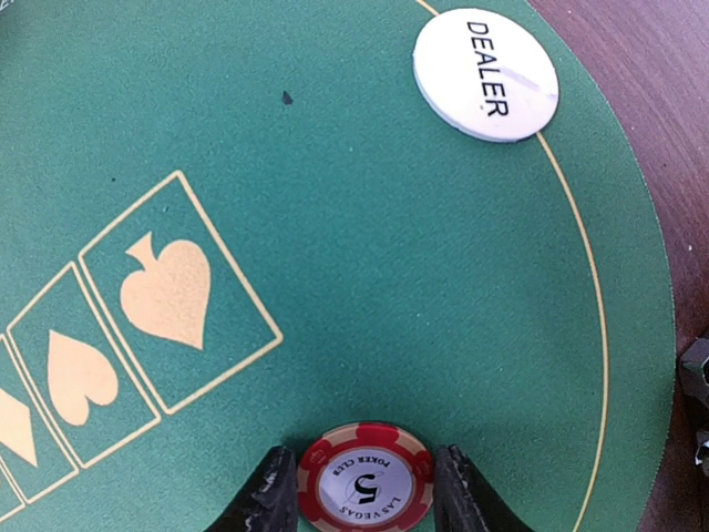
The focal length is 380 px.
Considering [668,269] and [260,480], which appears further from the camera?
[668,269]

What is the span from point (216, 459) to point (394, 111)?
111mm

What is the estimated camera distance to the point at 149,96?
0.096 metres

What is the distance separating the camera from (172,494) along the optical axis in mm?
91

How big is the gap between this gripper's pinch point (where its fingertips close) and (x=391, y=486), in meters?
0.009

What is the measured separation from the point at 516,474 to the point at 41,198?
0.176 m

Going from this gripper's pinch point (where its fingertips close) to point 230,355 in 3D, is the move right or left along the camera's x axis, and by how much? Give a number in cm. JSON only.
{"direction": "left", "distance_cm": 3.6}

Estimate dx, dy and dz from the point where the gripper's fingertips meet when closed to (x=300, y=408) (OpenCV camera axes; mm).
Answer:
(-17, -16, 2)

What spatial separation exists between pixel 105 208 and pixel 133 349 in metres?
0.042

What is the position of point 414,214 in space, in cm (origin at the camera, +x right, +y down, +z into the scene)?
(1.5, -1.3, 9.8)

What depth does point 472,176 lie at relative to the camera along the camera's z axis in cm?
10.0

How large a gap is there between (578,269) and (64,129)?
17.1 cm

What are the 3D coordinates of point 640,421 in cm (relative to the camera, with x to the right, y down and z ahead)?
(10.0, 5.6, 10.0)

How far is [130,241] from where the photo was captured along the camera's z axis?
0.094m

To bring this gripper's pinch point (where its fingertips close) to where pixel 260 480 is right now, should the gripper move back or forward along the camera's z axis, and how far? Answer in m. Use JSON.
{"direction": "back", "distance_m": 0.019}

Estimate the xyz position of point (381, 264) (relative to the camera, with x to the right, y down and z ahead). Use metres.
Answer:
(0.006, 0.000, 0.097)

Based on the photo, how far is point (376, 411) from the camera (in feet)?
0.313

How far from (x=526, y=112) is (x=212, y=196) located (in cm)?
9.3

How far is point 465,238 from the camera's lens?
0.099 meters

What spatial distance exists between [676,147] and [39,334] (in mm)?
241

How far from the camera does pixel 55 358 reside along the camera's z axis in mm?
90

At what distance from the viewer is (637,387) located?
100 millimetres

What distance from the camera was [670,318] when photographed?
10.2cm

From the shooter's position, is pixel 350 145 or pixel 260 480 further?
pixel 350 145
